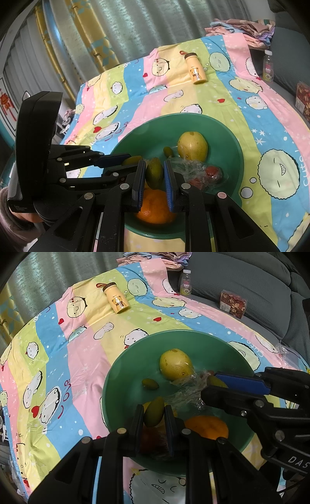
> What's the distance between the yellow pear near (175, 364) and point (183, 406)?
6.6 cm
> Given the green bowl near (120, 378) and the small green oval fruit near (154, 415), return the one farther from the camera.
The green bowl
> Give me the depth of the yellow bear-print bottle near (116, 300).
36.8 cm
